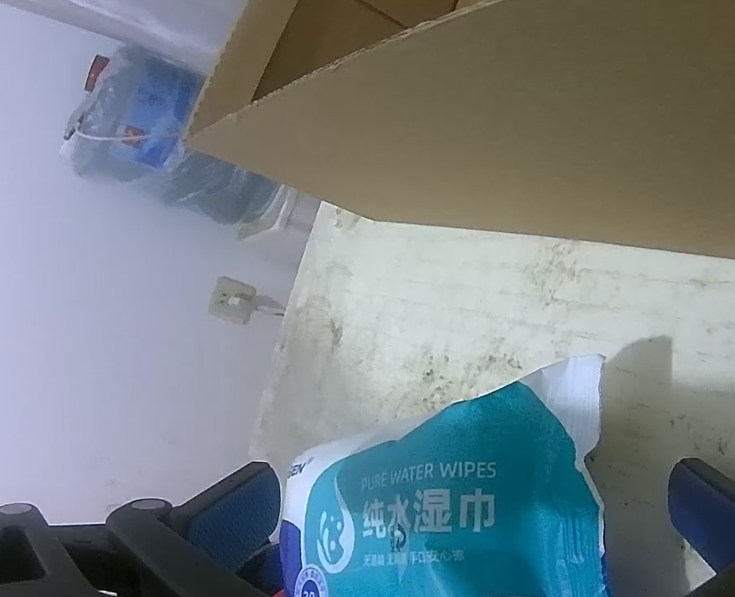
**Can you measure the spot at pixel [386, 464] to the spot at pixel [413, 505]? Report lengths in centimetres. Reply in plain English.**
The segment joining the spot at pixel [386, 464] and the spot at pixel [413, 505] has a length of 1.2 centimeters.

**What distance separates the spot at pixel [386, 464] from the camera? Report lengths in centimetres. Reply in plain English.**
From the viewpoint of this photo, the spot at pixel [386, 464] is 13.0 centimeters away.

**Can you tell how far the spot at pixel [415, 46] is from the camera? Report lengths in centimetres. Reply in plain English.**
The spot at pixel [415, 46] appears at a camera distance of 10.2 centimeters.

